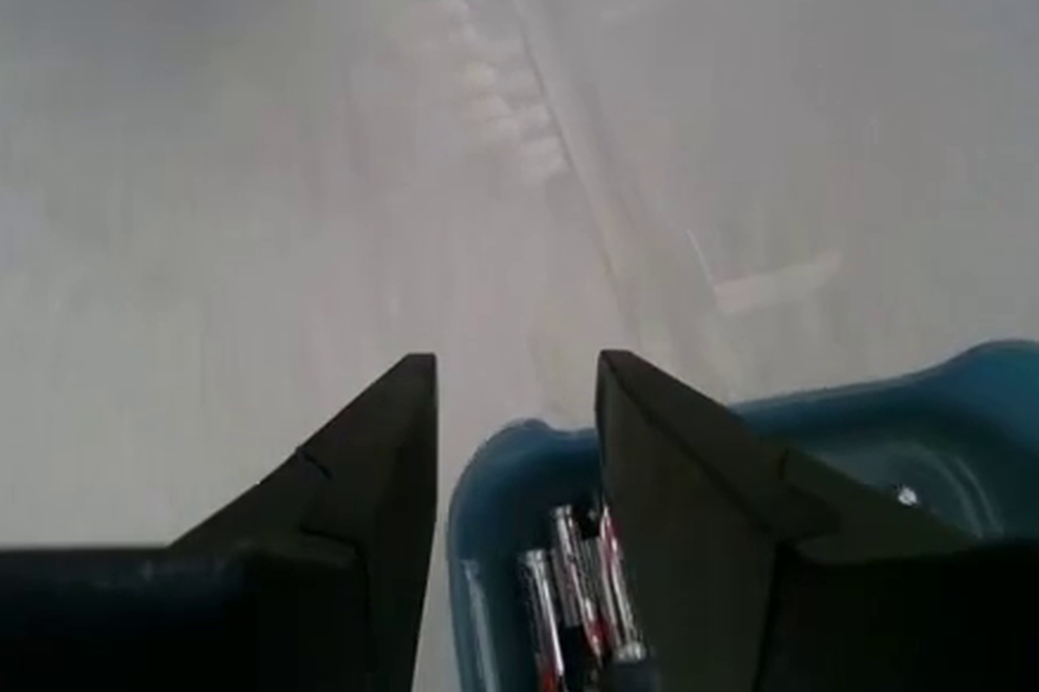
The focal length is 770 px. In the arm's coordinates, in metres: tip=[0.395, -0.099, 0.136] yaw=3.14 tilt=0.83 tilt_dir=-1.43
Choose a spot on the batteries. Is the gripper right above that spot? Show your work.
Batteries: at (572, 596)
Going straight down, the gripper lands at: (545, 517)
Error right in the picture: about 0.006 m
Error up in the picture: about -0.021 m
Picture right, in the arm's axes = (cos(yaw), sin(yaw)) = (cos(3.14), sin(3.14)) = (-1.000, 0.002)
Picture up, in the arm's axes = (-sin(yaw), cos(yaw)) = (-0.002, -1.000)
Move = error right * picture right + error up * picture up = 0.006 * (-1.000, 0.002) + (-0.021) * (-0.002, -1.000) = (-0.006, 0.021) m
Target = tip + move = (0.395, -0.099) + (-0.006, 0.021) = (0.389, -0.078) m
Distance to move = sqrt((-0.006)^2 + 0.021^2) = 0.022 m
Lined up (within 0.02 m)? 0.022 >= 0.02, so no
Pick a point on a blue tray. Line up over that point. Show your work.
Blue tray: at (1016, 431)
Going straight down, the gripper lands at: (545, 517)
Error right in the picture: about 0.117 m
Error up in the picture: about 0.015 m
Picture right, in the arm's axes = (cos(yaw), sin(yaw)) = (cos(3.14), sin(3.14)) = (-1.000, 0.002)
Picture up, in the arm's axes = (-sin(yaw), cos(yaw)) = (-0.002, -1.000)
Move = error right * picture right + error up * picture up = 0.117 * (-1.000, 0.002) + 0.015 * (-0.002, -1.000) = (-0.117, -0.015) m
Target = tip + move = (0.395, -0.099) + (-0.117, -0.015) = (0.278, -0.114) m
Distance to move = sqrt((-0.117)^2 + (-0.015)^2) = 0.118 m
Lined up before moving (within 0.02 m)? 0.118 >= 0.02, so no
